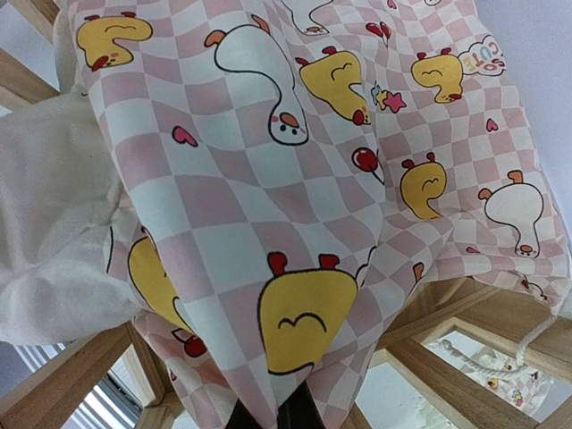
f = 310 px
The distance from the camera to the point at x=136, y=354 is 21.7 cm.
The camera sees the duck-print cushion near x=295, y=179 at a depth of 12.2 cm.
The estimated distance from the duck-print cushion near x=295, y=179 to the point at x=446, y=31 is 17.4 cm.
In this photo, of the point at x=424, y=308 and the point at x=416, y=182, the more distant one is the point at x=424, y=308.
